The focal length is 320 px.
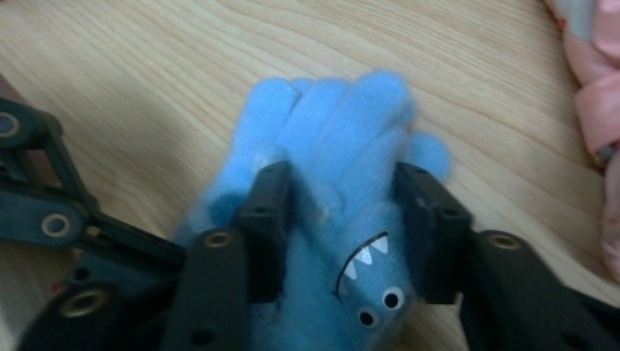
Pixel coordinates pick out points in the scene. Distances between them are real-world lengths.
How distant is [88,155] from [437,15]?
0.167 meters

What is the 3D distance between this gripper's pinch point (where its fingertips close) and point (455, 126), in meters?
0.053

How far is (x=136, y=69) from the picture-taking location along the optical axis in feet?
0.502

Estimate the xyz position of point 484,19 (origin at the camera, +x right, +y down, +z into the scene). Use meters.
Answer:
(0.076, -0.068, 0.137)

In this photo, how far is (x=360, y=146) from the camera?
87 millimetres

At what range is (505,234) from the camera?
0.068 m

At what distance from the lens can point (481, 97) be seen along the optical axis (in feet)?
0.405

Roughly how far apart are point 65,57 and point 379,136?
0.171 meters

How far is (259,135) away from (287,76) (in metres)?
0.051

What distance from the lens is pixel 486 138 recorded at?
0.117m

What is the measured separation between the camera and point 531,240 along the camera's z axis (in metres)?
0.102

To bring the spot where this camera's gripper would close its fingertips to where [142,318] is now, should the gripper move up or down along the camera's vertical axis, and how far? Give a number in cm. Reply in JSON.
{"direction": "down", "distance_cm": 2.0}

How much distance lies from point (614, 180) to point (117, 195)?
168 mm

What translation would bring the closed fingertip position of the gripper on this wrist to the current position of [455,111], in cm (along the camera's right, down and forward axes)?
(4.8, -3.1, 1.0)

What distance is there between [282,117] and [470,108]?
7.4 centimetres

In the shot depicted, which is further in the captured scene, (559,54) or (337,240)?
(559,54)

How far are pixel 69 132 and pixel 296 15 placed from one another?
11.8 centimetres

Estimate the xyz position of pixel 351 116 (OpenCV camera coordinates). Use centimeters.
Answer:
(1.2, -1.7, 9.0)

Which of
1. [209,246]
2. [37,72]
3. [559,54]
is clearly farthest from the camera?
[37,72]

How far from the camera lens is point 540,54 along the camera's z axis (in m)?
0.127

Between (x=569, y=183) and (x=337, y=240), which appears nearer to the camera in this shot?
(x=337, y=240)

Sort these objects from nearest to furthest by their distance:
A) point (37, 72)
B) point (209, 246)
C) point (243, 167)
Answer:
point (209, 246), point (243, 167), point (37, 72)

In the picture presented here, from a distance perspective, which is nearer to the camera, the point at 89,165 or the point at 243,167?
the point at 243,167

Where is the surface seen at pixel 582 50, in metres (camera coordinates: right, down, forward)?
(0.091, -0.042, 0.105)

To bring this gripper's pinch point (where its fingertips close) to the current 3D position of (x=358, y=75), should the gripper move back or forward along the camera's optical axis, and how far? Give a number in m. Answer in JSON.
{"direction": "forward", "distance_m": 0.022}

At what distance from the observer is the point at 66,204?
74mm

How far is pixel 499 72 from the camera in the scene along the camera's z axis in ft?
0.415
